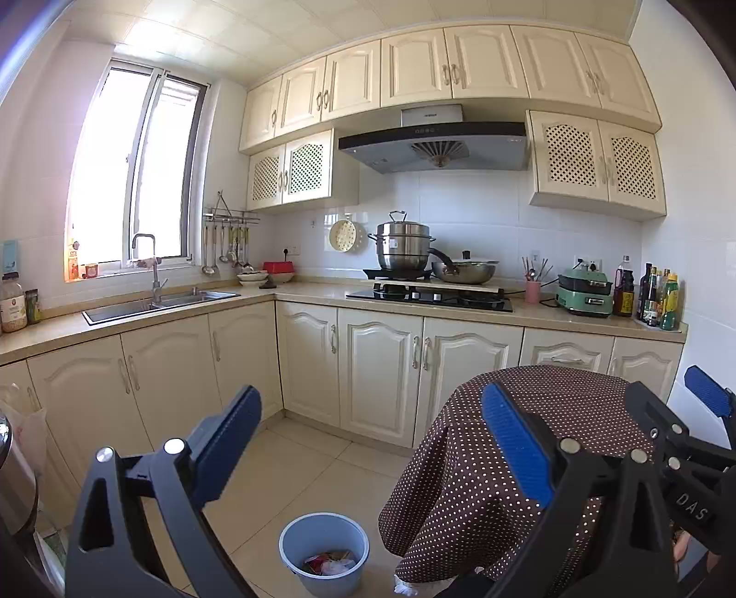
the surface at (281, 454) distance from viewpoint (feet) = 4.2
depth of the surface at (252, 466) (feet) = 3.8
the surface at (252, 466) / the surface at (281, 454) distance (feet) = 0.6
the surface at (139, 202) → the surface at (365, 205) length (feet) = 4.9
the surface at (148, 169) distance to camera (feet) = 3.9
